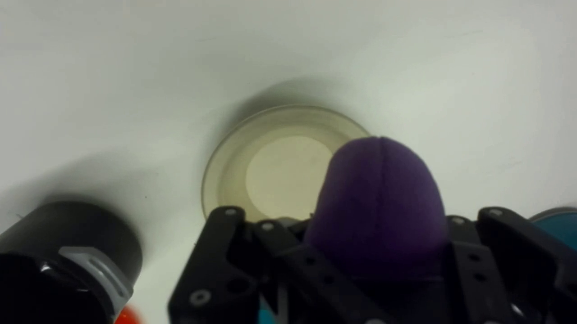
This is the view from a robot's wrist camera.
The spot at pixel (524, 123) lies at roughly 31.1 cm from the camera.
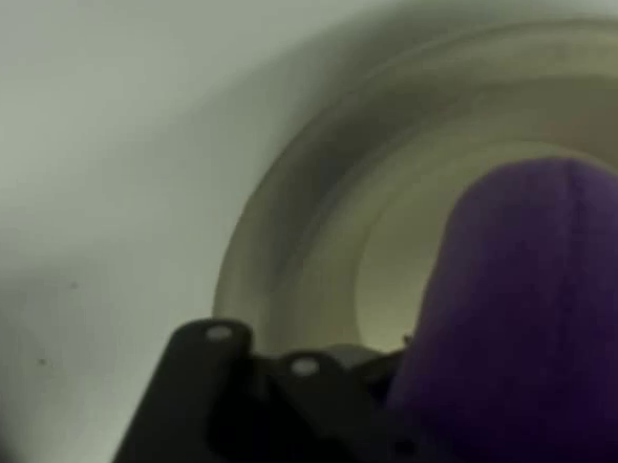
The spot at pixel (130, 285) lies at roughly 22.0 cm from the camera.
